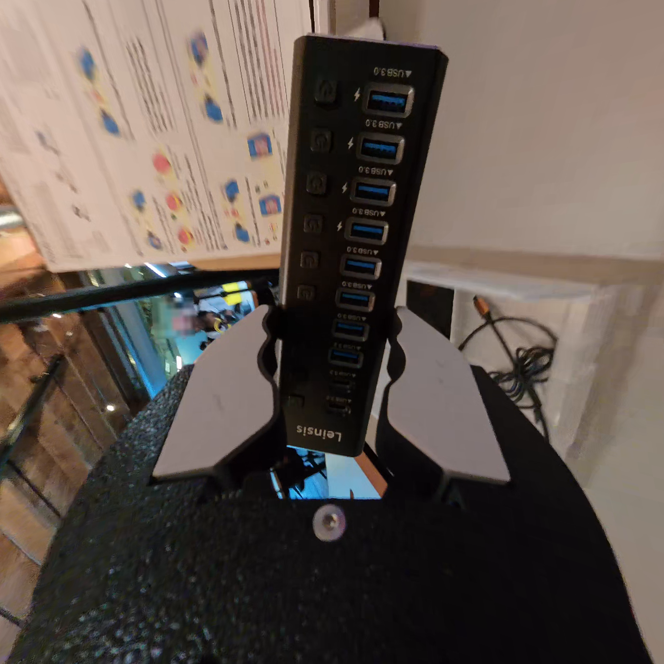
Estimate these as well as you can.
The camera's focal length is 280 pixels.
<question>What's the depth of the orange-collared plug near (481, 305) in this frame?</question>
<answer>301 millimetres</answer>
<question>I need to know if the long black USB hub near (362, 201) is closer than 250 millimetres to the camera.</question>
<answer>yep</answer>
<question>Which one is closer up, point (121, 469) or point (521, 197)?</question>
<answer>point (121, 469)</answer>
